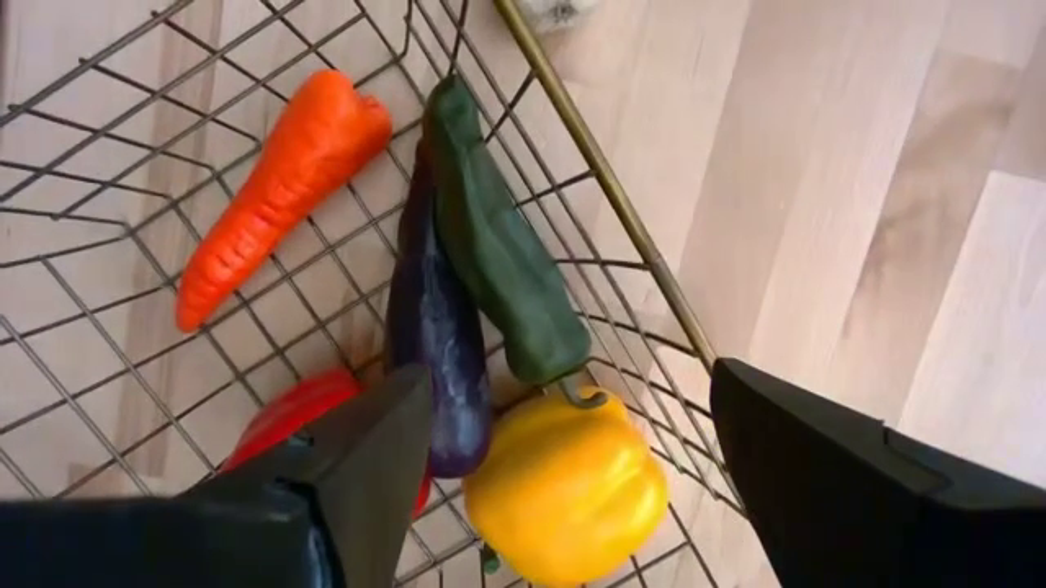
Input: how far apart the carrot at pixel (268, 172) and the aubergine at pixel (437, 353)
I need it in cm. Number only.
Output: 10.5
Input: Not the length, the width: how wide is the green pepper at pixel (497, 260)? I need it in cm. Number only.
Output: 3.3
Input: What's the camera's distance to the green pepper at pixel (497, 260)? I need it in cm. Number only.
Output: 19.9
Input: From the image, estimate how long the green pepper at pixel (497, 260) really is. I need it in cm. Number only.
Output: 11.0
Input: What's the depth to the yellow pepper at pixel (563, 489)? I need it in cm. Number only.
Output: 20.5
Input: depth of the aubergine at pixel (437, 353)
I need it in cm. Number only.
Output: 20.4
